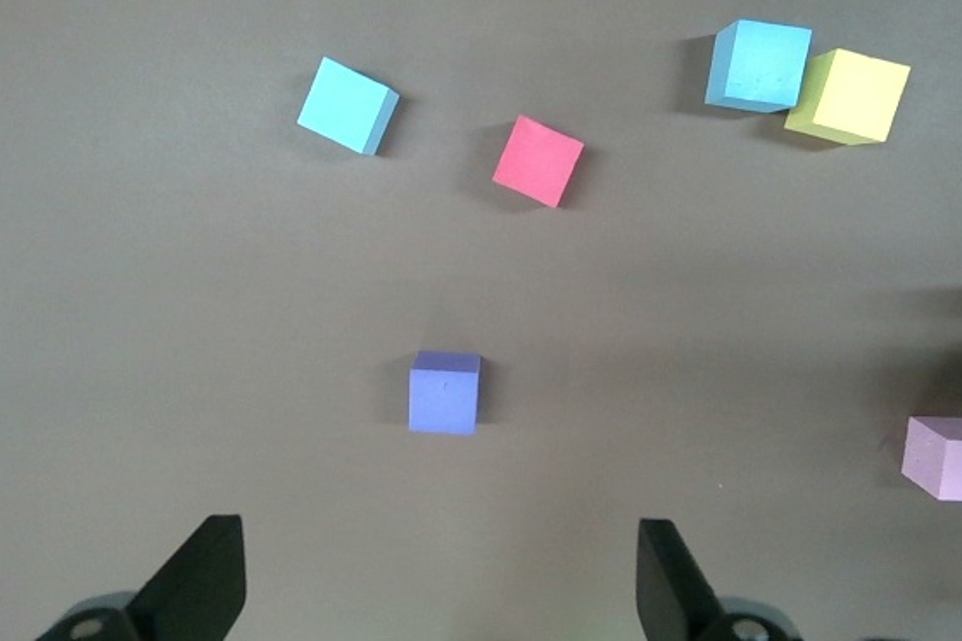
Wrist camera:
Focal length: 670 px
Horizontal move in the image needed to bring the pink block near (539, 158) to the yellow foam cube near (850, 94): right.
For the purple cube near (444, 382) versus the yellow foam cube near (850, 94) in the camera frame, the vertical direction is down.
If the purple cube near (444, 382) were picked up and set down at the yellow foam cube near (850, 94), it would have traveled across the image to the right.
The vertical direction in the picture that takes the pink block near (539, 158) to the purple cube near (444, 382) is down.
